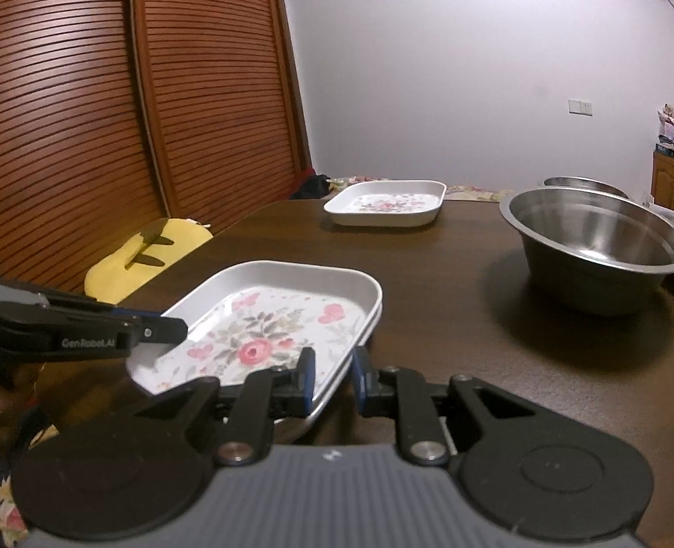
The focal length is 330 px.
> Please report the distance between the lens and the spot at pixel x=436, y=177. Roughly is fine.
207 centimetres
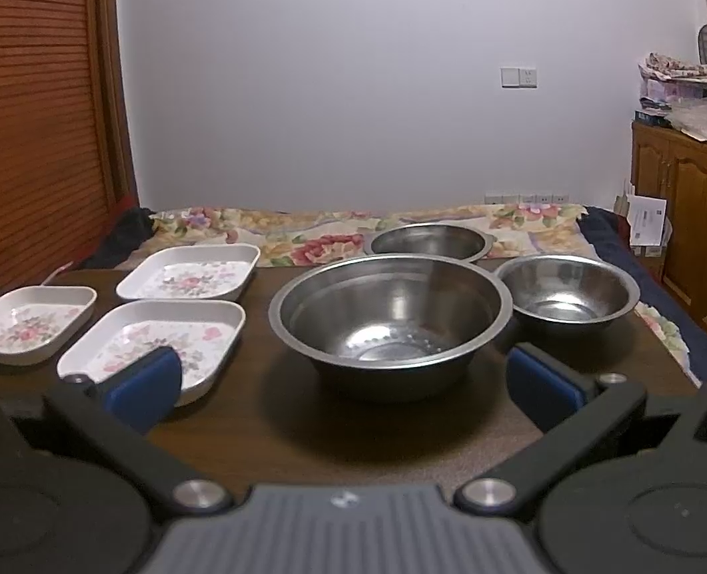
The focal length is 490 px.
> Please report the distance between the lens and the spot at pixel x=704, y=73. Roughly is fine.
157 centimetres
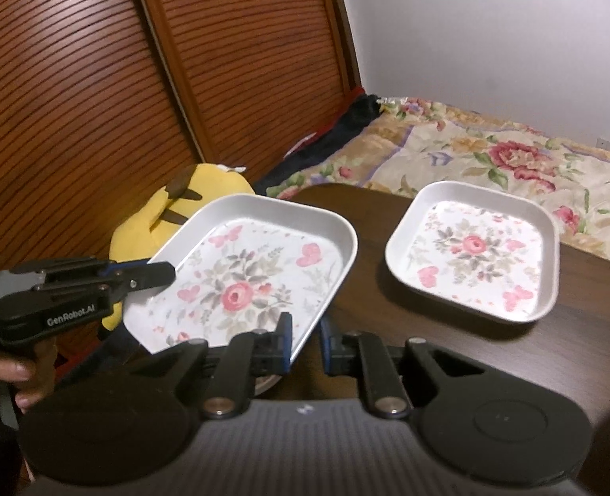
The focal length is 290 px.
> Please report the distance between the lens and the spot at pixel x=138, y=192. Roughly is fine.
63 centimetres
